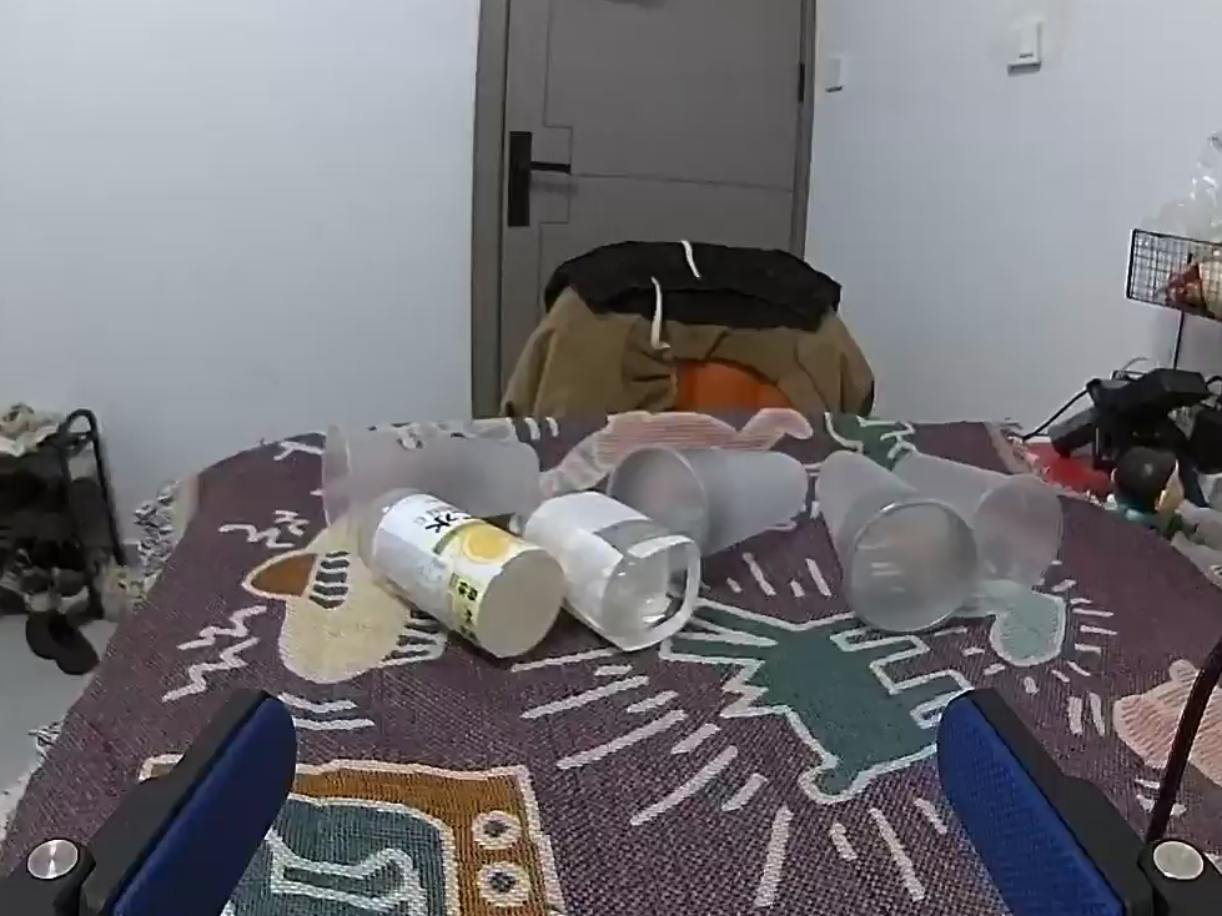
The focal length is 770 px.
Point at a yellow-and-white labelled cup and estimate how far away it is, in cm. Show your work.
Position in the image: (469, 570)
Edge pixels: (436, 619), (487, 523)
Size in the image = √((487 - 436)² + (619 - 523)²) = 109 px
True size ≈ 6.0 cm
Distance from the camera = focal length · true size / size in the image = 770 · 6.0 / 109 = 42.4 cm
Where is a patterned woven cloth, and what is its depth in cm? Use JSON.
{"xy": [732, 851], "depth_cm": 28.6}
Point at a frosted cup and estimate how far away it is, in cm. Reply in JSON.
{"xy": [894, 545], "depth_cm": 43.5}
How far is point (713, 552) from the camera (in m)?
0.52
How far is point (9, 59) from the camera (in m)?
1.31
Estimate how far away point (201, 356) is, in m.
1.75
